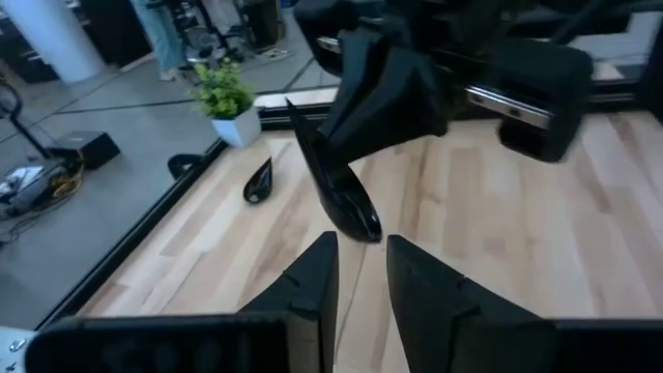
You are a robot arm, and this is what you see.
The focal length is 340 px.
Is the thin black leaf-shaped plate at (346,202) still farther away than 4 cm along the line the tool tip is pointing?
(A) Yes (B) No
(A)
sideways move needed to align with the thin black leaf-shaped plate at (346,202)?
0.4 cm left
